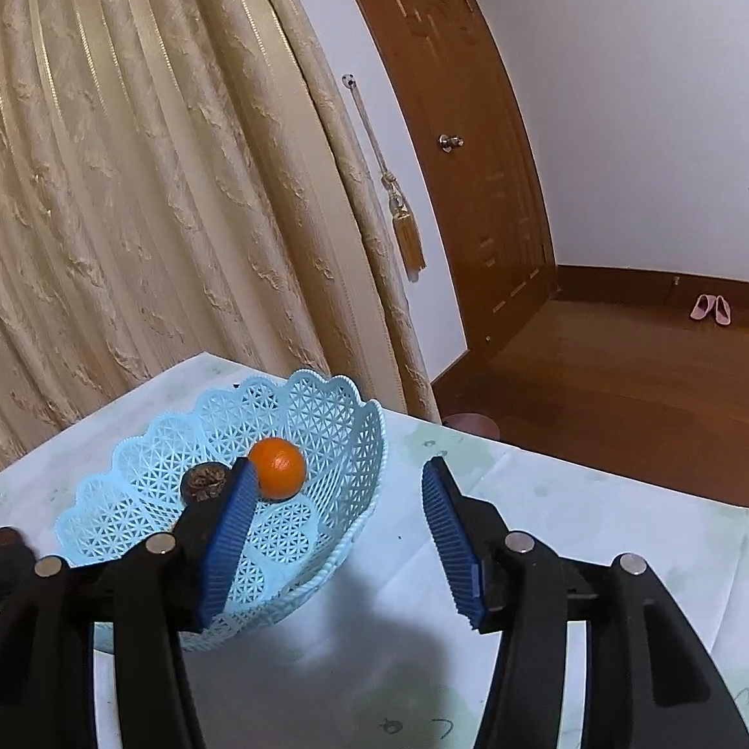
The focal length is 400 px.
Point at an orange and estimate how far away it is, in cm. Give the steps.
Pixel: (281, 467)
Opposite edges: (268, 438), (290, 497)
Size in pixels = sqrt((290 - 268)^2 + (497 - 438)^2) = 63 px
True size ≈ 3.8 cm
Depth = focal length * true size / size in pixels = 400 * 3.8 / 63 = 24.1 cm
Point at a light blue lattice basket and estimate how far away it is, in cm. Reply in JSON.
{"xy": [299, 540], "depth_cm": 20.7}
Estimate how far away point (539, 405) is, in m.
1.348
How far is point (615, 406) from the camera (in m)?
1.181
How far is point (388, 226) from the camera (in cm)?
115.4
